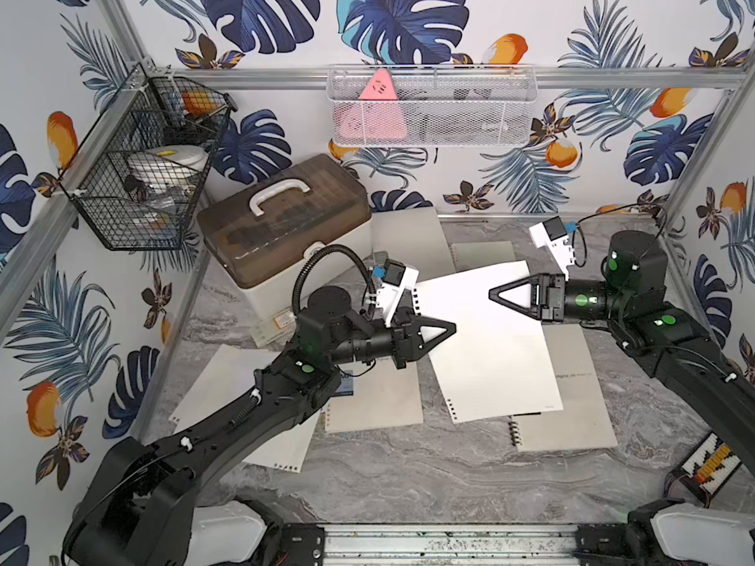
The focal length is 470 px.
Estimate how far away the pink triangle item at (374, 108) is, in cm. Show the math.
Actual span ~ 12.3 cm
Opposite edges: (374, 74), (374, 141)
Apparent span = 141 - 74 = 67 px
Depth = focal length * actual span / apparent span = 470 * 12.3 / 67 = 86.3 cm
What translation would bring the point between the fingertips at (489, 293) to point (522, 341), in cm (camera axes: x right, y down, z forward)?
4.7, 6.8, -0.6
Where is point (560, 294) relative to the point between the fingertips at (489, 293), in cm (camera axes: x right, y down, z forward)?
8.3, -0.2, -6.7
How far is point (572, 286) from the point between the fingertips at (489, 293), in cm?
11.6
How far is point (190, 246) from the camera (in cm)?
116.9
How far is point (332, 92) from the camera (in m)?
0.953
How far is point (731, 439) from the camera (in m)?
0.487
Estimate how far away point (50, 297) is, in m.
0.719
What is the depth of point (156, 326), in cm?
102.5
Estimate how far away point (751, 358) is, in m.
0.954
